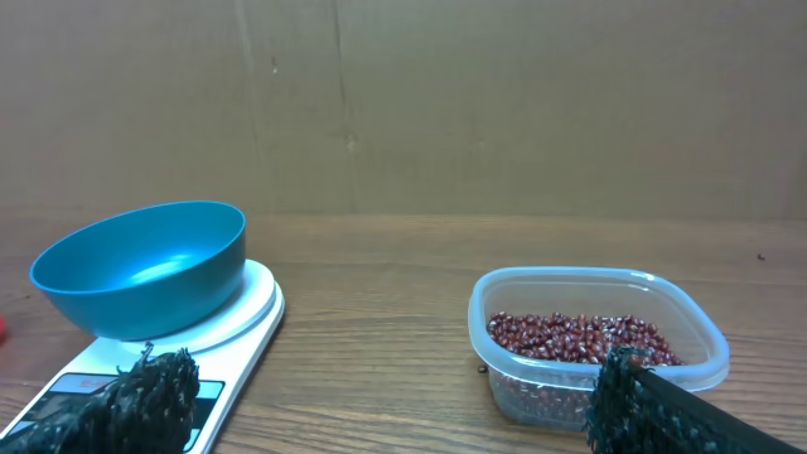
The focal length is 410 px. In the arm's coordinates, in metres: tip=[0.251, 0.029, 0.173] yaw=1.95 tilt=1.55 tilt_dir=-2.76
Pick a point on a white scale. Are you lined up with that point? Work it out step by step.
White scale: at (240, 309)
Where the gripper would land if it went straight down: below the image
Gap right in the image ≈ -0.153 m
Gap up in the image ≈ 0.229 m
Image right, in the arm's axes = (cos(yaw), sin(yaw)) = (cos(1.95), sin(1.95)) = (-0.370, 0.929)
Image up, in the arm's axes = (-sin(yaw), cos(yaw)) = (-0.929, -0.370)
Move = gap right × image right + gap up × image up = -0.153 × (-0.370, 0.929) + 0.229 × (-0.929, -0.370) = (-0.156, -0.227) m
New position = tip + move = (0.251, 0.029) + (-0.156, -0.227) = (0.095, -0.198) m
Length of the move = √((-0.156)² + (-0.227)²) = 0.275 m
Lined up (within 0.02 m)? 0.275 ≥ 0.02, so no
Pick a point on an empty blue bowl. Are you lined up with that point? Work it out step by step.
Empty blue bowl: at (143, 266)
Where the gripper would land if it went straight down: below the image
Gap right in the image ≈ -0.274 m
Gap up in the image ≈ 0.289 m
Image right, in the arm's axes = (cos(yaw), sin(yaw)) = (cos(1.95), sin(1.95)) = (-0.370, 0.929)
Image up, in the arm's axes = (-sin(yaw), cos(yaw)) = (-0.929, -0.370)
Move = gap right × image right + gap up × image up = -0.274 × (-0.370, 0.929) + 0.289 × (-0.929, -0.370) = (-0.167, -0.361) m
New position = tip + move = (0.251, 0.029) + (-0.167, -0.361) = (0.084, -0.332) m
Length of the move = √((-0.167)² + (-0.361)²) = 0.398 m
Lined up (within 0.02 m)? 0.398 ≥ 0.02, so no
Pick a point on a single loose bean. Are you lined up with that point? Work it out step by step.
Single loose bean: at (580, 339)
Where the gripper would land if it went straight down: below the image
Gap right in the image ≈ 0.127 m
Gap up in the image ≈ 0.168 m
Image right, in the arm's axes = (cos(yaw), sin(yaw)) = (cos(1.95), sin(1.95)) = (-0.370, 0.929)
Image up, in the arm's axes = (-sin(yaw), cos(yaw)) = (-0.929, -0.370)
Move = gap right × image right + gap up × image up = 0.127 × (-0.370, 0.929) + 0.168 × (-0.929, -0.370) = (-0.203, 0.056) m
New position = tip + move = (0.251, 0.029) + (-0.203, 0.056) = (0.048, 0.085) m
Length of the move = √((-0.203)² + 0.056²) = 0.211 m
Lined up (within 0.02 m)? 0.211 ≥ 0.02, so no
